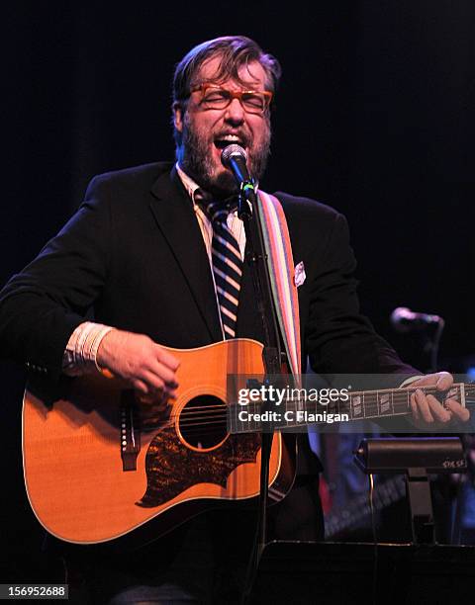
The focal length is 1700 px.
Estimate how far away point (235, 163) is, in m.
5.492
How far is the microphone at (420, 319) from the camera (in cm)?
839.1
